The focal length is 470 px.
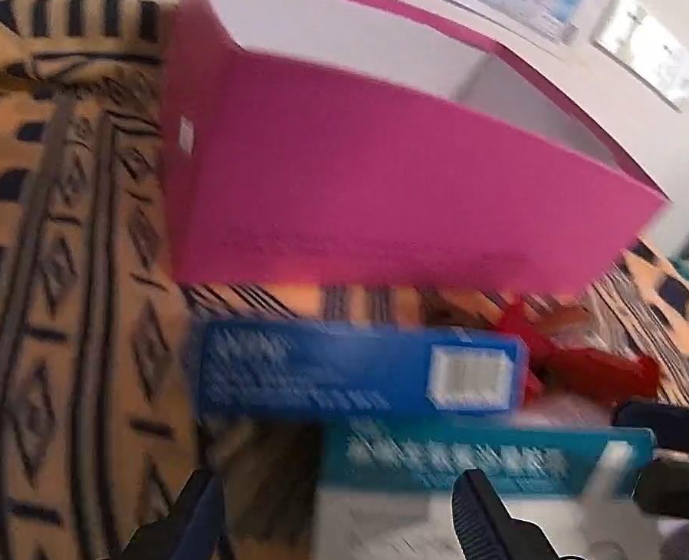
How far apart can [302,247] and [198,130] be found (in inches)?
2.71

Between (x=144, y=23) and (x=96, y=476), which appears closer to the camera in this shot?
(x=96, y=476)

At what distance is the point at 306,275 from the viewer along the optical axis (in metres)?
0.216

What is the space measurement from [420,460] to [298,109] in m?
0.118

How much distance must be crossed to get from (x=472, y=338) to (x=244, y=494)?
0.088m

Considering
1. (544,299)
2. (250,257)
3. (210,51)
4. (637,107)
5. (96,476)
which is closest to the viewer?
(96,476)

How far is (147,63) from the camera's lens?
324 millimetres

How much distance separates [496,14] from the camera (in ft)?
1.412

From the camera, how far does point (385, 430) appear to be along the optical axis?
5.34 inches

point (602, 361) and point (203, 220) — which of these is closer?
point (203, 220)

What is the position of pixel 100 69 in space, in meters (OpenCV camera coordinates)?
(-0.180, -0.167, 0.299)

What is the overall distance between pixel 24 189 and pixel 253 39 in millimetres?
220

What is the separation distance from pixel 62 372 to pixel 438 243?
17.4cm

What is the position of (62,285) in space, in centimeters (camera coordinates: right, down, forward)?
(-11.6, -0.2, 17.1)

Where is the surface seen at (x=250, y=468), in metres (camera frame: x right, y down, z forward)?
(-0.032, 0.062, 0.146)

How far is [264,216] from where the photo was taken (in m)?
0.183

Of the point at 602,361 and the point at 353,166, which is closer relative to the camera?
the point at 353,166

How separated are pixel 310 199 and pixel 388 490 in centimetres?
11.1

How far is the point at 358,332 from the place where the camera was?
0.452ft

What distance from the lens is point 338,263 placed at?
0.711 feet

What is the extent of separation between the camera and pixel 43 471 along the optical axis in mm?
116

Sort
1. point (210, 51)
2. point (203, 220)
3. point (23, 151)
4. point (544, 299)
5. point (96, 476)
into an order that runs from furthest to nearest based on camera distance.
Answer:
point (544, 299), point (23, 151), point (203, 220), point (210, 51), point (96, 476)

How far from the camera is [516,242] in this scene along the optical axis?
24.5 centimetres
